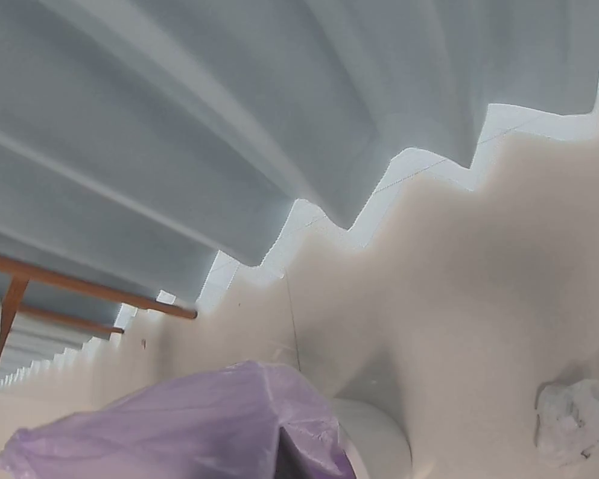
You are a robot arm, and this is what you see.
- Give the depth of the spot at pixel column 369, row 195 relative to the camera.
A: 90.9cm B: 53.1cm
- B
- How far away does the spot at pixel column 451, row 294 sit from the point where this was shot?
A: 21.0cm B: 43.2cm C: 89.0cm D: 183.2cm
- B
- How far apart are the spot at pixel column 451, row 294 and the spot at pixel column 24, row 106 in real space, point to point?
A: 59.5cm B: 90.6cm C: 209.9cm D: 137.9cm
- A
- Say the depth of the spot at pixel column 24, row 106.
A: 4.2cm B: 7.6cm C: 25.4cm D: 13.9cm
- C
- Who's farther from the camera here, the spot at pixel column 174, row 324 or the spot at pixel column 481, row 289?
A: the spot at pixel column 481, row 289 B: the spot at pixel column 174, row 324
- B
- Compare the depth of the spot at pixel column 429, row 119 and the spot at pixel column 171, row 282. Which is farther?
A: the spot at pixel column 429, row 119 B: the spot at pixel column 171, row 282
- B
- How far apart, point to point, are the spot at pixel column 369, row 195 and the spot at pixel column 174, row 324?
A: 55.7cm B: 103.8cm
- A
